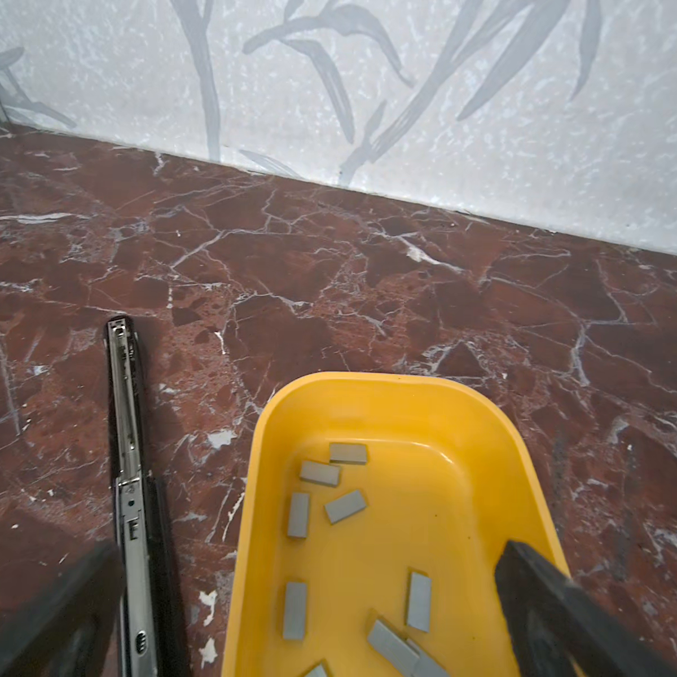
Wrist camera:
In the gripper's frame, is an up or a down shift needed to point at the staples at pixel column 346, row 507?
Down.
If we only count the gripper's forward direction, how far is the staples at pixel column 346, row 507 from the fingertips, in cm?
About 12.3 cm.
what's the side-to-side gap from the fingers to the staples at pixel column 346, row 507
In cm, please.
3.0 cm to the right.
